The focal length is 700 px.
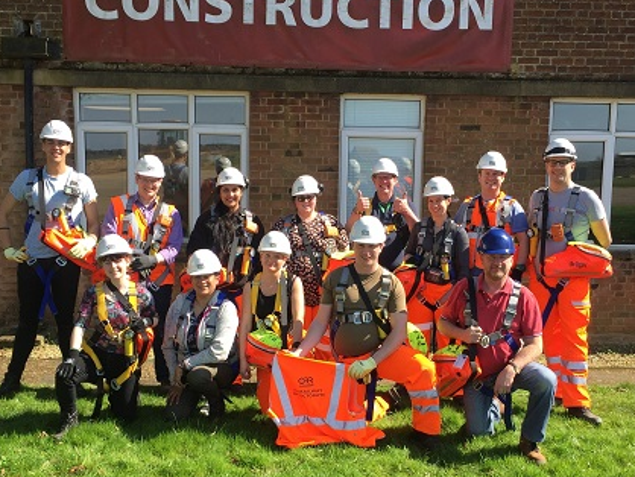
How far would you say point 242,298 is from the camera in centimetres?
538

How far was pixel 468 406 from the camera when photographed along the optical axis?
4944 millimetres

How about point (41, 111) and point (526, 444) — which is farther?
point (41, 111)

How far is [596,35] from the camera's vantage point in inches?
311

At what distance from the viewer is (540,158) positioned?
799cm

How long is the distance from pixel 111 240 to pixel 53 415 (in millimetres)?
1424

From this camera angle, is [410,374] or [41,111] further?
[41,111]

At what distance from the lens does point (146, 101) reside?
798 centimetres

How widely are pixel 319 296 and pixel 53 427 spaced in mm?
2166

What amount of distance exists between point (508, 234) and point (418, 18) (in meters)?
3.58

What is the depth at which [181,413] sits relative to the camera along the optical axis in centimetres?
511

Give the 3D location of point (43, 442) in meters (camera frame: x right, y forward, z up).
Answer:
(-1.83, 4.69, -1.36)

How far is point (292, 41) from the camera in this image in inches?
308

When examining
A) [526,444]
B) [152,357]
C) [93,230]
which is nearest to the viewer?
[526,444]

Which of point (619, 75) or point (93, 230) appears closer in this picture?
point (93, 230)

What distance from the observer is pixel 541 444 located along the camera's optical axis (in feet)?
15.8

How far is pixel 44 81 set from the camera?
776 centimetres

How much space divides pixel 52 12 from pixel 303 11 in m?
2.72

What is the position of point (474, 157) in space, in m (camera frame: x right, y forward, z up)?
(1.78, 7.96, 0.92)

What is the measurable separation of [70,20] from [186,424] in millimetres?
4873

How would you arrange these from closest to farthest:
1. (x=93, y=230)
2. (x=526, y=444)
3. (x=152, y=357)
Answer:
(x=526, y=444), (x=93, y=230), (x=152, y=357)

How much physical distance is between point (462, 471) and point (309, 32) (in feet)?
16.9

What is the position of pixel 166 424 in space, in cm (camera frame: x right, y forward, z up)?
(-109, 506, -134)
